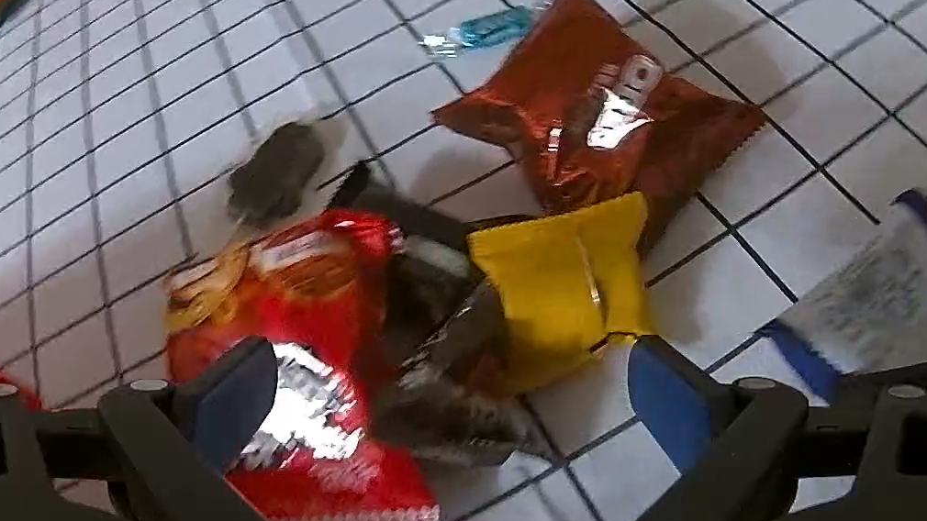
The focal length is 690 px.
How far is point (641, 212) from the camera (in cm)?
20.8
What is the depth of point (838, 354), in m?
0.15
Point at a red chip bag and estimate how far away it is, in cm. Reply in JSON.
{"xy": [590, 116], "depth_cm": 22.5}
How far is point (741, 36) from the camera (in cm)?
28.3
